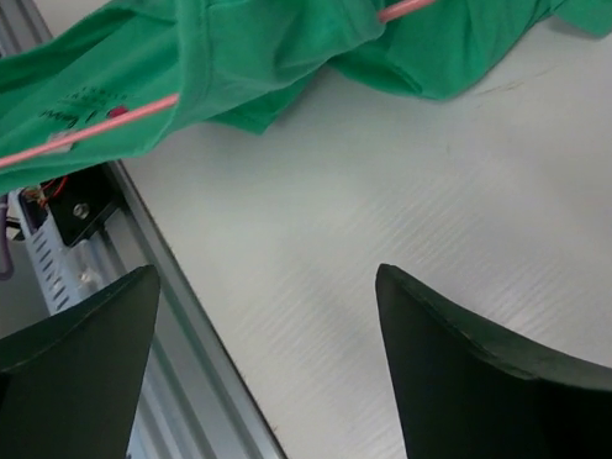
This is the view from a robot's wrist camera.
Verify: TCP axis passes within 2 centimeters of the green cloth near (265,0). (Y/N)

N

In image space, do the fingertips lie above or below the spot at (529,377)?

above

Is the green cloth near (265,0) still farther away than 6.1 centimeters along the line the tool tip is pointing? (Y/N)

Y

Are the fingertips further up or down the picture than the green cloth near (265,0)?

down

